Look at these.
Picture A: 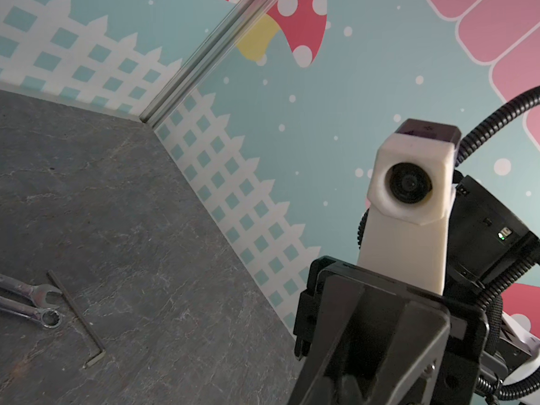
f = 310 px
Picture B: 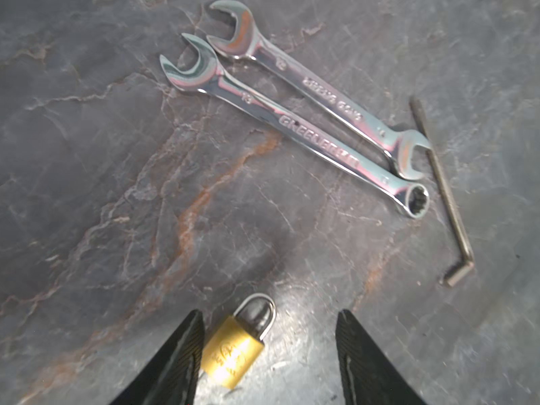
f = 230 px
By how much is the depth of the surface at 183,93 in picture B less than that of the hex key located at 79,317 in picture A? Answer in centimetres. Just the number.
30.2
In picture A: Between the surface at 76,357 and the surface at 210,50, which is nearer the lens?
surface at 76,357
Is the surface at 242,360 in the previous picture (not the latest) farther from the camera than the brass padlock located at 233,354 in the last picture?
yes
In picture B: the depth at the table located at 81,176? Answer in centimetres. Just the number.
10.1
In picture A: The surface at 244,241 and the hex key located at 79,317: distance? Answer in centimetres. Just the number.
40.5
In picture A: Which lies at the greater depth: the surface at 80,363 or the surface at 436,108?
surface at 436,108
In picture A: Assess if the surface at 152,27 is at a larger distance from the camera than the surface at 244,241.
no
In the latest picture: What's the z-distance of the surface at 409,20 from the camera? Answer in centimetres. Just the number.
14.5
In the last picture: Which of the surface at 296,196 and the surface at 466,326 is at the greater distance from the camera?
surface at 466,326
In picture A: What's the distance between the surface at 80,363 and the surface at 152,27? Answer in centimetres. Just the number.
55.3
